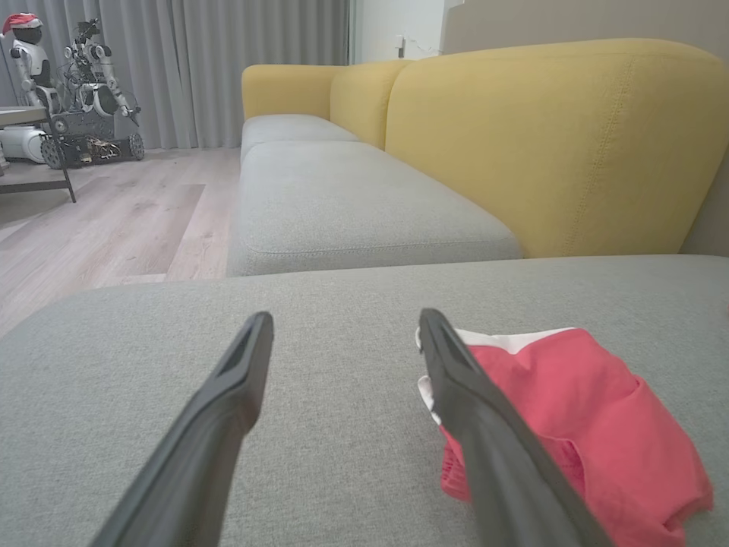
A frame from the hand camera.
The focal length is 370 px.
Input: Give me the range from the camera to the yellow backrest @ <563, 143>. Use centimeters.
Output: Its depth is about 69.5 cm.
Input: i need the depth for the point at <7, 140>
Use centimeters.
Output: The camera is 258.1 cm from the point at <7, 140>.
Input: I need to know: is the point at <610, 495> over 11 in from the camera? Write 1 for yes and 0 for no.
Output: 0
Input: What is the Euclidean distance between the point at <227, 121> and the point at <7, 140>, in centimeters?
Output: Straight line: 169.2 cm.
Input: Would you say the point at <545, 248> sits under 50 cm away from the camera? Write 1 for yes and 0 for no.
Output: 0
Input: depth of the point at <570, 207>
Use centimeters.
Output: About 70.0 cm from the camera.
